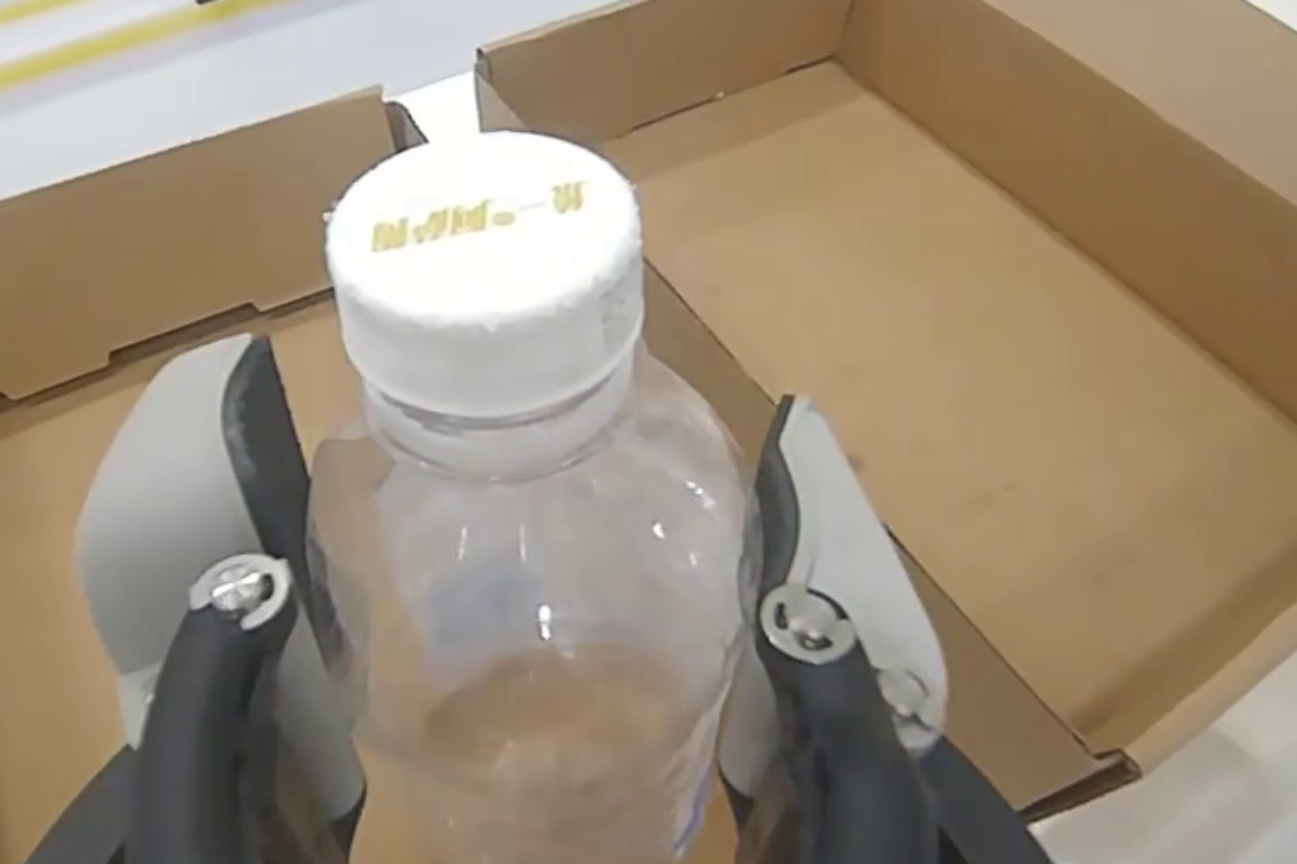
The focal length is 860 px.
- Across, is the white cap at (485, 267) bigger than 1.8 inches? Format: JSON
- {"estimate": false}
- At what distance from the camera does the white cap at (485, 267) appear in inches? Round it. Format: JSON
- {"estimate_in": 3}
- How much distance separates the camera from the bottle at (534, 555) in inches? Round it. Format: JSON
- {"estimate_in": 4}
